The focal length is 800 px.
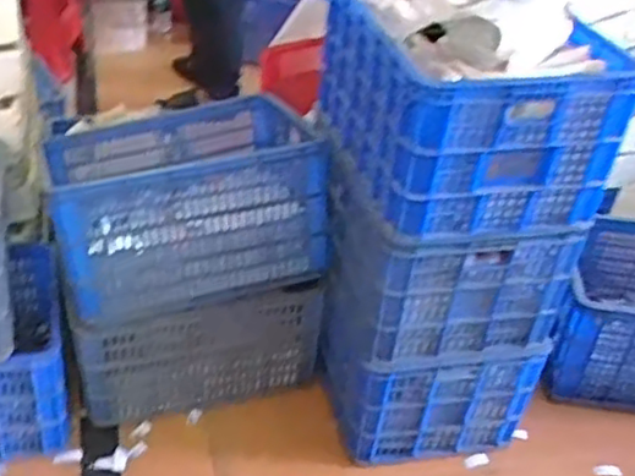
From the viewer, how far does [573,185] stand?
46.93 inches

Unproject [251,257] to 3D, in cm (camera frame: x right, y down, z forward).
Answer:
(-11.5, 3.5, 135.1)

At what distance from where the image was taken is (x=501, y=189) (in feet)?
3.780

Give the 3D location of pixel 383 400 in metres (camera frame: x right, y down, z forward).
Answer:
(0.107, 0.272, 1.328)

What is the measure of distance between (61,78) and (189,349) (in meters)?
1.140

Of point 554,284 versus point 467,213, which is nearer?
point 467,213

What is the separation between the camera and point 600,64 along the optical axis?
113.8 cm

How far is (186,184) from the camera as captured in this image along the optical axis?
4.131 feet

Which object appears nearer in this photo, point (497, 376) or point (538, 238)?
point (538, 238)

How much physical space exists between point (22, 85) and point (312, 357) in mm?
712

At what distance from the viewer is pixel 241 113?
1.501 meters

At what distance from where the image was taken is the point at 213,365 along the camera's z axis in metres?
1.444

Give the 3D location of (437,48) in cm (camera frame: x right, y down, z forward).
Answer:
(16.6, -26.7, 116.9)

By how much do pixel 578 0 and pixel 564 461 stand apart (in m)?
0.852

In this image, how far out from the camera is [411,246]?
116.9 cm

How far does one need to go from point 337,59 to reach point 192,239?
14.72 inches

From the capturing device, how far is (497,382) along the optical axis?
1388 mm

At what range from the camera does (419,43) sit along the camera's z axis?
118.7 cm

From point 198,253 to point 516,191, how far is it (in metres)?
0.510

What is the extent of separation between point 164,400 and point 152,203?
397 mm
